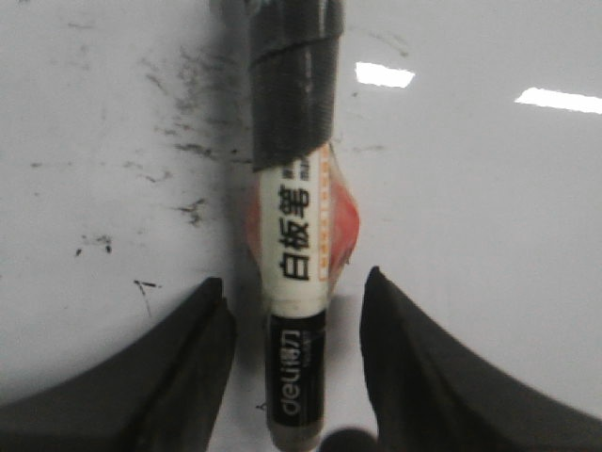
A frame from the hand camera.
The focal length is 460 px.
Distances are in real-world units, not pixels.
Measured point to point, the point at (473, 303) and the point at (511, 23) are 8.1 centimetres apart.
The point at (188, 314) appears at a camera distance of 10.0 centimetres.
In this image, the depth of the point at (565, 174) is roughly 13.8 centimetres.
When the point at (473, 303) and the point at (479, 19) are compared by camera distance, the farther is the point at (473, 303).
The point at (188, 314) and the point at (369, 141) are 6.3 centimetres apart.
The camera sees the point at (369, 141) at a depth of 12.3 centimetres.
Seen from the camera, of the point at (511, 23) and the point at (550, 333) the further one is the point at (550, 333).
